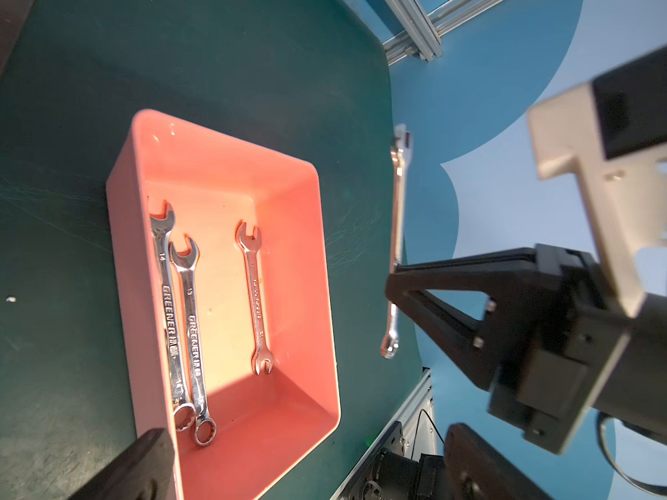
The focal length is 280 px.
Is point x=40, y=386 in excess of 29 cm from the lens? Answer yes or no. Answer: No
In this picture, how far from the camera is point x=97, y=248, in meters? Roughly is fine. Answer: 0.18 m
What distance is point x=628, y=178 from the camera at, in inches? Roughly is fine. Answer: 4 in
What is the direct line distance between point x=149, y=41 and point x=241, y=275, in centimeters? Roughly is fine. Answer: 20 cm
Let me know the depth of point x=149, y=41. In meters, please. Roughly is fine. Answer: 0.22 m
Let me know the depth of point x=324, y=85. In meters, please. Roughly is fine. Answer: 0.42 m
